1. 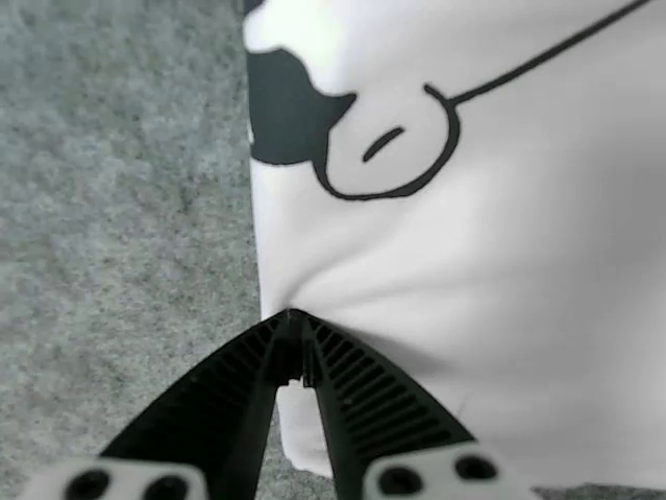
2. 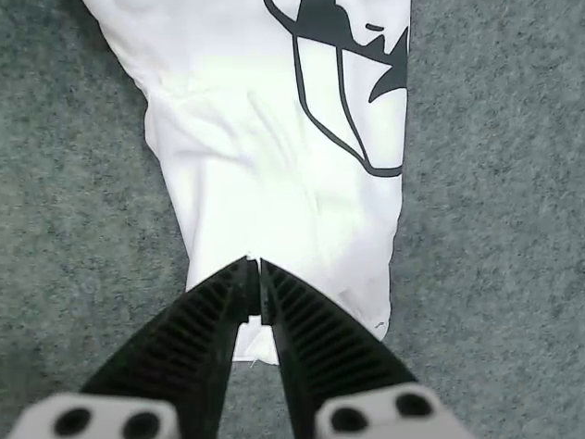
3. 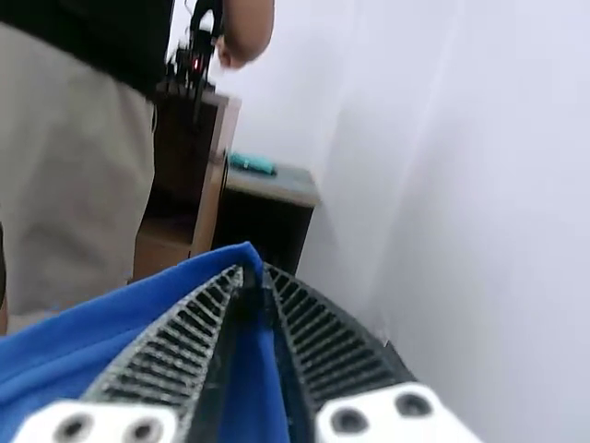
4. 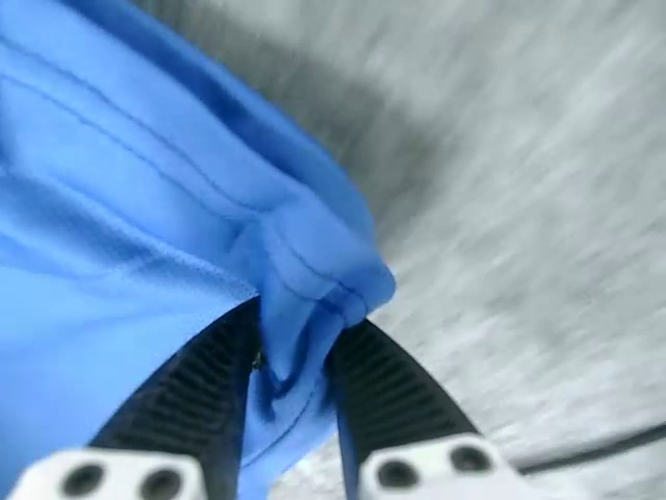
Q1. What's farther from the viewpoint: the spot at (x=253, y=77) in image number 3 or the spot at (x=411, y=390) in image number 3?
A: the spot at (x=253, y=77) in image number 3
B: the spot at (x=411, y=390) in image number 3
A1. A

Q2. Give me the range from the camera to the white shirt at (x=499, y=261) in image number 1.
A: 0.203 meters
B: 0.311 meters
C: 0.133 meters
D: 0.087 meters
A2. C

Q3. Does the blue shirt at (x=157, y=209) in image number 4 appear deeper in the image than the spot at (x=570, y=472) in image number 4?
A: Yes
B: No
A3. B

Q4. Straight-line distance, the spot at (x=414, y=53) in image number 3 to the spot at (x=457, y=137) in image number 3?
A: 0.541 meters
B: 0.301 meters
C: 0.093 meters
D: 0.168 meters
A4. B

